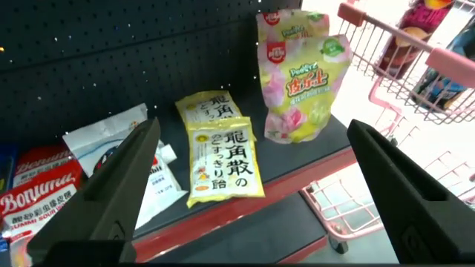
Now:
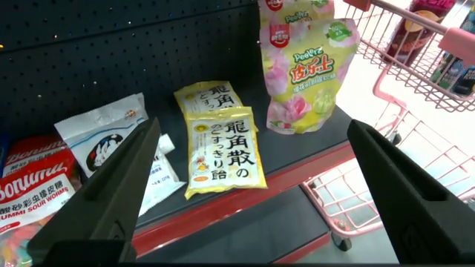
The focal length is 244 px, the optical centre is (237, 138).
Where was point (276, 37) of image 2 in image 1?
[273, 53]
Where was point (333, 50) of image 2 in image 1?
[327, 65]
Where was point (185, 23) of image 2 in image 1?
[186, 37]
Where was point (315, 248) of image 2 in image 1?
[313, 250]
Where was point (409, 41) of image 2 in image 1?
[400, 56]
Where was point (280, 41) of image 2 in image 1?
[276, 57]
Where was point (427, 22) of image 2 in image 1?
[414, 40]
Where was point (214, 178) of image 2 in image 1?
[214, 187]
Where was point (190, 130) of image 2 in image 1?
[191, 141]
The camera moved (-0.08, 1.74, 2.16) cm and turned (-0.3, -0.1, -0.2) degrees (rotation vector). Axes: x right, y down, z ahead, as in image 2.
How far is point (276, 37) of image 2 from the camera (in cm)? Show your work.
Same point in image 1: (273, 53)
Lens distortion: small
Corrected for the turn = (273, 53) rotated by (0.3, 0.1, 0.2) degrees = (274, 52)
Parallax in y = 52 − 37 = 15 px
Pixels from centre = 52 − 138 = -86 px
Depth = (focal length × move down − pixels from centre × move ahead) / parallax = (244 × 1.74 − (-86) × 2.16) / 15 = (424.56 − (-185.76)) / 15 = 610.32 / 15 = 40.7 cm
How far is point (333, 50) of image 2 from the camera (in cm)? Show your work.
Same point in image 1: (327, 65)
Lens distortion: small
Corrected for the turn = (327, 65) rotated by (0.3, 0.1, 0.2) degrees = (328, 64)
Parallax in y = 64 − 50 = 14 px
Pixels from centre = 64 − 138 = -74 px
Depth = (focal length × move down − pixels from centre × move ahead) / parallax = (244 × 1.74 − (-74) × 2.16) / 14 = (424.56 − (-159.84)) / 14 = 584.4 / 14 = 41.7 cm
